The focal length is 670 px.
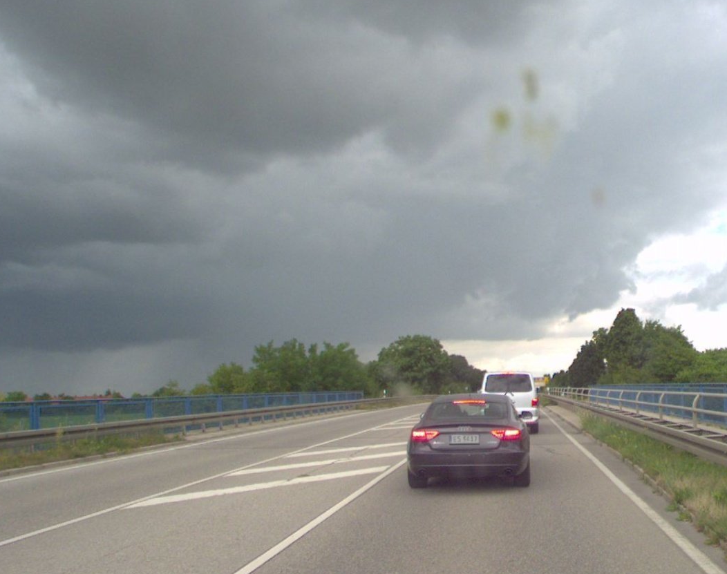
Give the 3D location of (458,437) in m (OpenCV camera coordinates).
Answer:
(1.34, 2.05, 9.03)

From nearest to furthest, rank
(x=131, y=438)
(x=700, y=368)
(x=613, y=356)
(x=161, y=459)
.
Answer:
1. (x=161, y=459)
2. (x=131, y=438)
3. (x=700, y=368)
4. (x=613, y=356)

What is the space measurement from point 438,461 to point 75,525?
14.1ft

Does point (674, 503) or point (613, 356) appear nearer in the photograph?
point (674, 503)

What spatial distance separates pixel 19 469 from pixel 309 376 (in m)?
34.0

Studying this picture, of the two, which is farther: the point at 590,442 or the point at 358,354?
the point at 358,354

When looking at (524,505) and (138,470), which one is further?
(138,470)

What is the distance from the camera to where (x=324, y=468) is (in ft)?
41.6

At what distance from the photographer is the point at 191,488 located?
10.9 meters

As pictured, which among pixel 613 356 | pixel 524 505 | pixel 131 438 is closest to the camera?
pixel 524 505

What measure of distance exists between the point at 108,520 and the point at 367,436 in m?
12.8

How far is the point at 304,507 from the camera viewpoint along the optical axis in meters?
8.63

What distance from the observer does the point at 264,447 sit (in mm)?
17991

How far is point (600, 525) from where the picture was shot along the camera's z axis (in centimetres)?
651

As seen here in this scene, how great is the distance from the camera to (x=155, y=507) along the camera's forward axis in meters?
9.28

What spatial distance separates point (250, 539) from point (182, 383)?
142 feet

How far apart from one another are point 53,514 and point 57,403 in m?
9.68

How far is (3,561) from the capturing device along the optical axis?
663 centimetres

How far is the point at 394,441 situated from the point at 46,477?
836 centimetres

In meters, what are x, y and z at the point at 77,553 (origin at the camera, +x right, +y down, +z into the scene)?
(-2.60, 2.52, 6.79)

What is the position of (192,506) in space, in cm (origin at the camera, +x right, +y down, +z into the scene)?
(-213, 285, 909)

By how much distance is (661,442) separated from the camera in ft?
35.9

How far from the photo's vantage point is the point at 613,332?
51.3 meters
